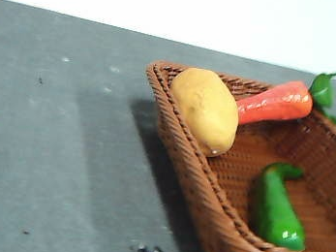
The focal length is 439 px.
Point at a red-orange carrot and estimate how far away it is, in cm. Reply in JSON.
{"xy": [275, 104], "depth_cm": 45.5}
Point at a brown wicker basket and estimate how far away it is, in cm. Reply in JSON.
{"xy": [219, 231], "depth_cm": 25.5}
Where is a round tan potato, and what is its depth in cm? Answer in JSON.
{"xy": [205, 109], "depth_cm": 38.7}
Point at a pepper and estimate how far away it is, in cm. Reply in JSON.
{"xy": [277, 208], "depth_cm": 32.8}
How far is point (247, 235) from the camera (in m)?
0.25
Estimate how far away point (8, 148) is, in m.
0.36
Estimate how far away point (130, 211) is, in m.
0.34
